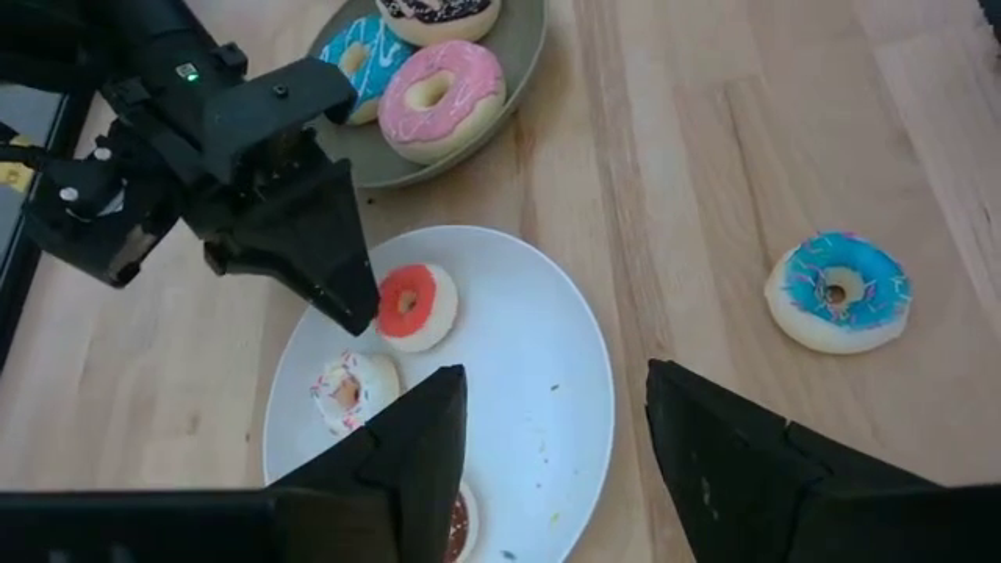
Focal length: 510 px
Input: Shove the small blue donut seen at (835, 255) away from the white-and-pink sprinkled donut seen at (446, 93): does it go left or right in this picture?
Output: Right
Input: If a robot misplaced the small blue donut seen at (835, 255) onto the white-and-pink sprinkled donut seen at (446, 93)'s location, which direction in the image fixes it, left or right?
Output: Right
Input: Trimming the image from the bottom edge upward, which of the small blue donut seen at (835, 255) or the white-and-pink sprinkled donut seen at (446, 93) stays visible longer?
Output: The white-and-pink sprinkled donut
